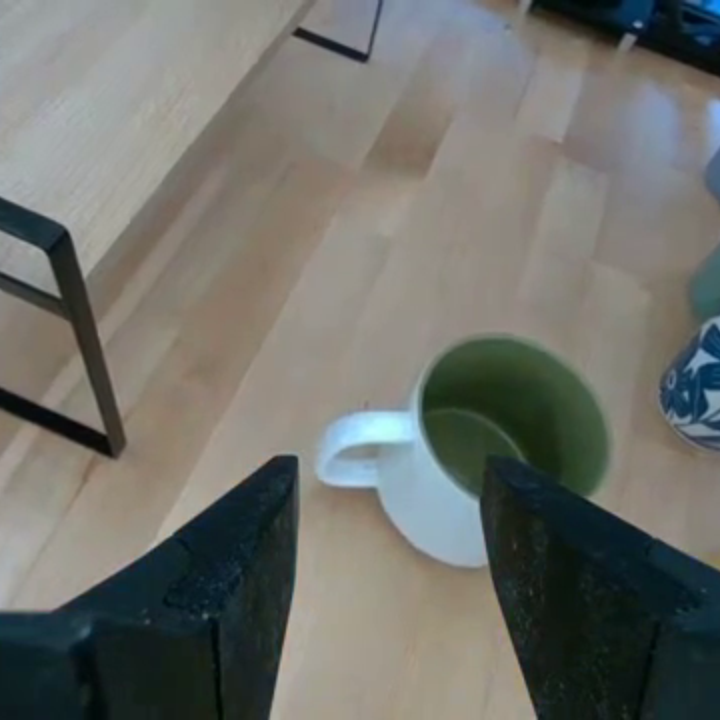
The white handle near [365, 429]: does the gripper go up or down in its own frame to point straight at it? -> down
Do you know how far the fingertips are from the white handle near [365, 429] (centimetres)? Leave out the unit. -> 19.4
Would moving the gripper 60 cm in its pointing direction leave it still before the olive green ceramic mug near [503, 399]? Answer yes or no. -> no
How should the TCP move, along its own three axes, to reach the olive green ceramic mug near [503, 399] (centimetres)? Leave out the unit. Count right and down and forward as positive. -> 8.7, 8.5, 23.7
